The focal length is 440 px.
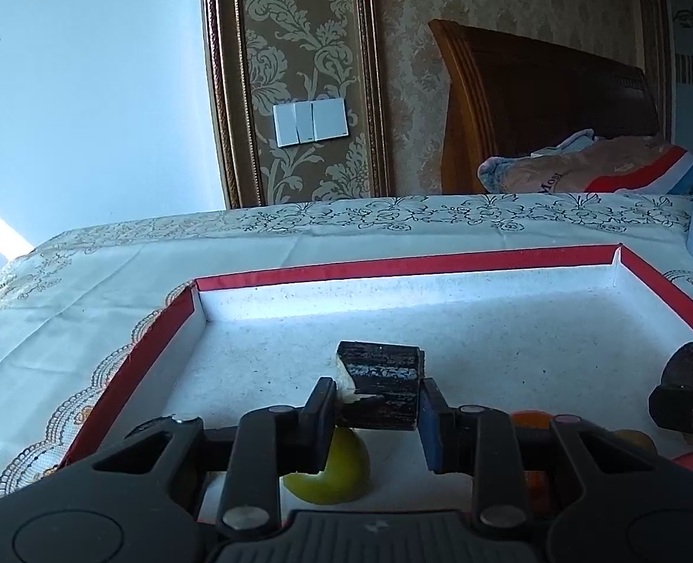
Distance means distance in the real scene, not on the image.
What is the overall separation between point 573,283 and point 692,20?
350.0cm

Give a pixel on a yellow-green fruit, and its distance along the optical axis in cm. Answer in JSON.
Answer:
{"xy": [339, 473], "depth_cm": 14.2}

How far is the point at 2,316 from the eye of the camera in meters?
0.363

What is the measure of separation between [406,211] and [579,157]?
889 millimetres

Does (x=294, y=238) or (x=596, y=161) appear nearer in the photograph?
(x=294, y=238)

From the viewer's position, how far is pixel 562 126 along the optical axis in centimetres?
133.5

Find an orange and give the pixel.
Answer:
[532, 418]

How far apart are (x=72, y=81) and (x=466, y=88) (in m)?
0.941

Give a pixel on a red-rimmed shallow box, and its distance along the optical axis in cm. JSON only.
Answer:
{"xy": [411, 265], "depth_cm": 29.5}

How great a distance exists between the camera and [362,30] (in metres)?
0.903

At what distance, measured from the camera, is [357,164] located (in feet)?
3.301

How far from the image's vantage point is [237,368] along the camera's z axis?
25.6 cm

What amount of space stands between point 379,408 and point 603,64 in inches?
82.73

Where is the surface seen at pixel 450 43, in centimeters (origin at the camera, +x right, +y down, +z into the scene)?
(27.2, -64.5, 103.7)

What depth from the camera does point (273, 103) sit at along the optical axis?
846 millimetres

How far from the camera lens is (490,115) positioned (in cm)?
109.9

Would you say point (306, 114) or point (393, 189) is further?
point (393, 189)

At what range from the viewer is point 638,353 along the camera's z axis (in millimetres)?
218

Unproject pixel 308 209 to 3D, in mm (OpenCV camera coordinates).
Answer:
(-51, -95, 577)

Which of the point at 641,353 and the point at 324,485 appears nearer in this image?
the point at 324,485
